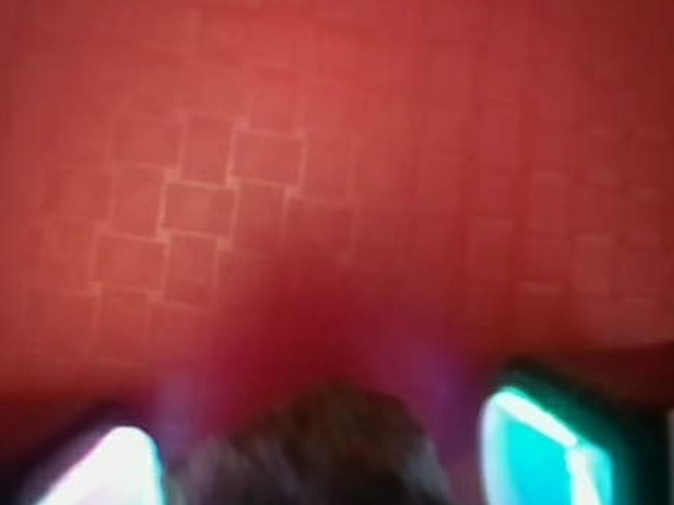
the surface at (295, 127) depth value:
82mm
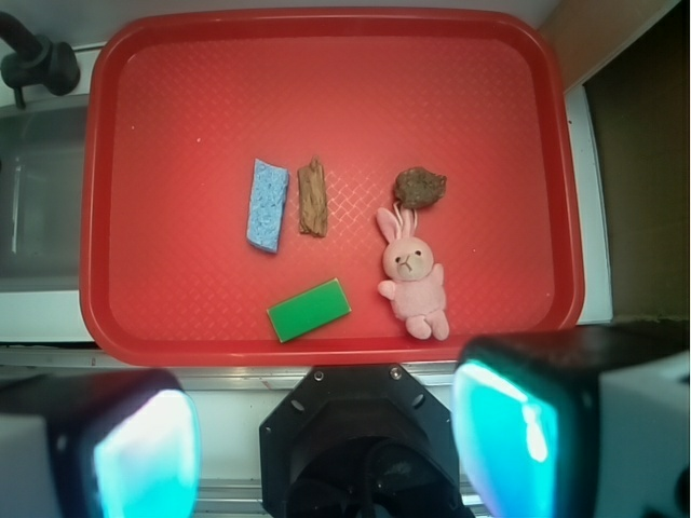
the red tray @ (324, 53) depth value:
317mm
